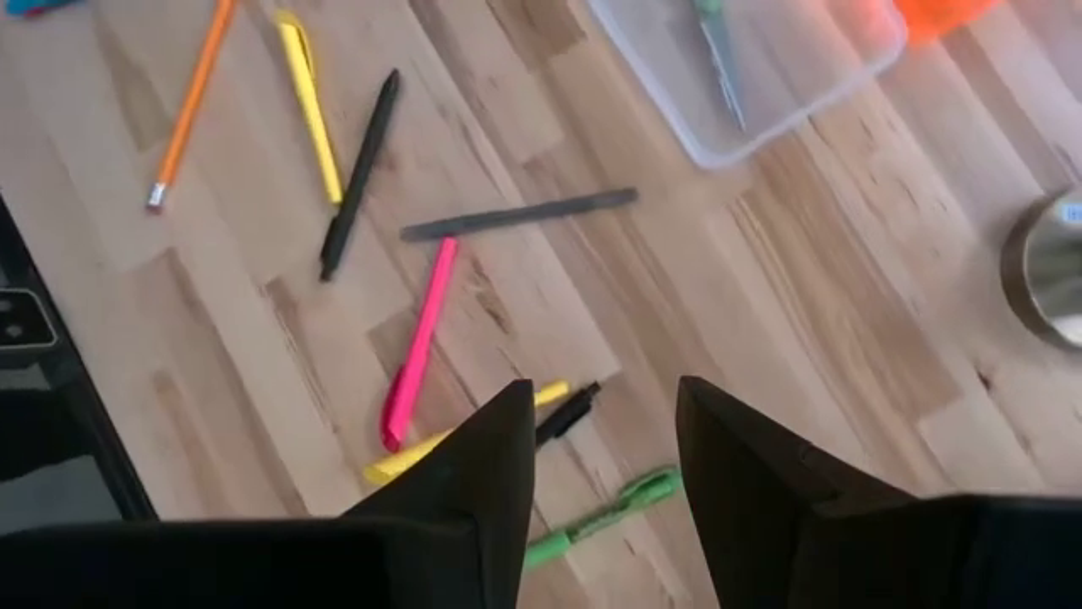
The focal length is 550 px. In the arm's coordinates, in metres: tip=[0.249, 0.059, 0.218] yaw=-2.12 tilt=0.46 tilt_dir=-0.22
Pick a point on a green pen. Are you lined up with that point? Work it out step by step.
Green pen: at (660, 484)
Where the gripper would land: (625, 362)
Error right in the picture ≈ 0.020 m
Error up in the picture ≈ -0.073 m
Picture right, in the arm's axes = (cos(yaw), sin(yaw)) = (cos(-2.12), sin(-2.12)) = (-0.522, -0.853)
Picture up, in the arm's axes = (-sin(yaw), cos(yaw)) = (0.853, -0.522)
Move = error right · picture right + error up · picture up = 0.020 · (-0.522, -0.853) + (-0.073) · (0.853, -0.522) = (-0.073, 0.021) m
Goal = tip + move = (0.249, 0.059) + (-0.073, 0.021) = (0.176, 0.080) m
Length of the move = √((-0.073)² + 0.021²) = 0.076 m
Lined up (within 0.02 m)? 0.076 ≥ 0.02, so no
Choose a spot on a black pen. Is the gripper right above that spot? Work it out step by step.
Black pen: at (340, 229)
Where the gripper would land: (625, 362)
Error right in the picture ≈ -0.181 m
Error up in the picture ≈ 0.084 m
Picture right, in the arm's axes = (cos(yaw), sin(yaw)) = (cos(-2.12), sin(-2.12)) = (-0.522, -0.853)
Picture up, in the arm's axes = (-sin(yaw), cos(yaw)) = (0.853, -0.522)
Move = error right · picture right + error up · picture up = -0.181 · (-0.522, -0.853) + 0.084 · (0.853, -0.522) = (0.166, 0.111) m
Goal = tip + move = (0.249, 0.059) + (0.166, 0.111) = (0.415, 0.170) m
Length of the move = √(0.166² + 0.111²) = 0.200 m
Lined up (within 0.02 m)? 0.200 ≥ 0.02, so no
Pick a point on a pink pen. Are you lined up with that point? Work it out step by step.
Pink pen: at (411, 373)
Where the gripper would land: (625, 362)
Error right in the picture ≈ -0.131 m
Error up in the picture ≈ -0.008 m
Picture right, in the arm's axes = (cos(yaw), sin(yaw)) = (cos(-2.12), sin(-2.12)) = (-0.522, -0.853)
Picture up, in the arm's axes = (-sin(yaw), cos(yaw)) = (0.853, -0.522)
Move = error right · picture right + error up · picture up = -0.131 · (-0.522, -0.853) + (-0.008) · (0.853, -0.522) = (0.062, 0.116) m
Goal = tip + move = (0.249, 0.059) + (0.062, 0.116) = (0.311, 0.175) m
Length of the move = √(0.062² + 0.116²) = 0.132 m
Lined up (within 0.02 m)? 0.132 ≥ 0.02, so no
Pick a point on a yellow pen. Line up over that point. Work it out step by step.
Yellow pen: at (295, 36)
Where the gripper would land: (625, 362)
Error right in the picture ≈ -0.216 m
Error up in the picture ≈ 0.213 m
Picture right, in the arm's axes = (cos(yaw), sin(yaw)) = (cos(-2.12), sin(-2.12)) = (-0.522, -0.853)
Picture up, in the arm's axes = (-sin(yaw), cos(yaw)) = (0.853, -0.522)
Move = error right · picture right + error up · picture up = -0.216 · (-0.522, -0.853) + 0.213 · (0.853, -0.522) = (0.294, 0.073) m
Goal = tip + move = (0.249, 0.059) + (0.294, 0.073) = (0.543, 0.132) m
Length of the move = √(0.294² + 0.073²) = 0.303 m
Lined up to begin with (within 0.02 m)? 0.303 ≥ 0.02, so no
